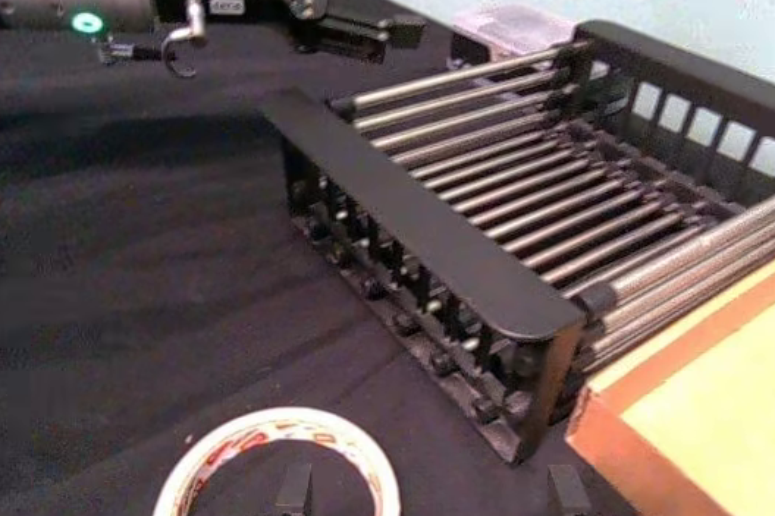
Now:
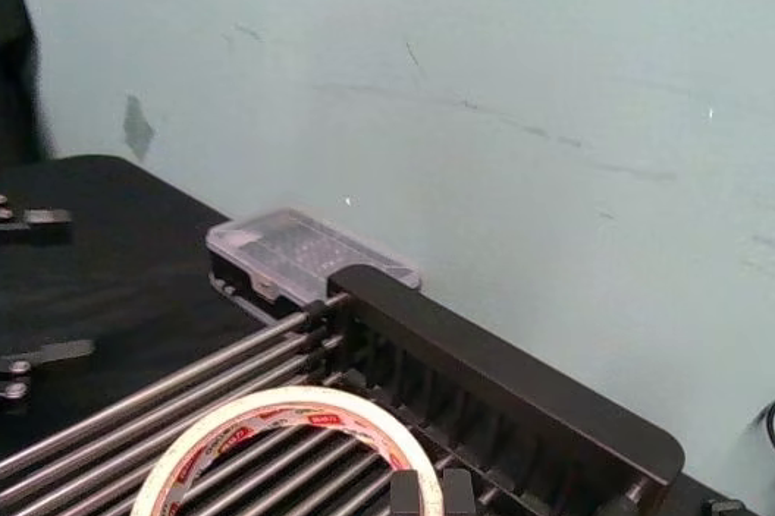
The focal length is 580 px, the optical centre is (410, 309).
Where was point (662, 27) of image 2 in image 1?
out of view
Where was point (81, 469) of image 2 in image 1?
[398, 131]
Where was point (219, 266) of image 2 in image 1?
[459, 46]
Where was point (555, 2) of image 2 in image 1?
out of view
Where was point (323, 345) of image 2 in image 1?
[561, 89]
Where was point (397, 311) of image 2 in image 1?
[638, 48]
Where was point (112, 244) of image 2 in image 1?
hidden
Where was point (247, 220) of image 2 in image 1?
[483, 10]
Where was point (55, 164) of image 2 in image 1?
out of view
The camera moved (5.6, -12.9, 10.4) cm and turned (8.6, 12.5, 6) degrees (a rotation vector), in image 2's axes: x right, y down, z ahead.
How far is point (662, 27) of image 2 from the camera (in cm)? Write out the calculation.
Match in image 1: out of view, so can't triangulate
Depth ≈ 27.5 cm
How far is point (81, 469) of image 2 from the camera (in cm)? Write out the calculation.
Match in image 1: (398, 131)
Lens distortion: small
Without the rotation = (398, 131) rotated by (-8.6, -12.5, -6) degrees = (257, 228)
Shift in y = 228 - 469 = -241 px
Pixels from centre = 228 - 309 = -81 px
Depth = (focal length * move down - pixels from centre * move ahead) / shift = (580 * (-12.9) - (-81) * 10.4) / (-241) = (-7482 - (-842.4)) / (-241) = -6639.6 / (-241) = 27.6 cm
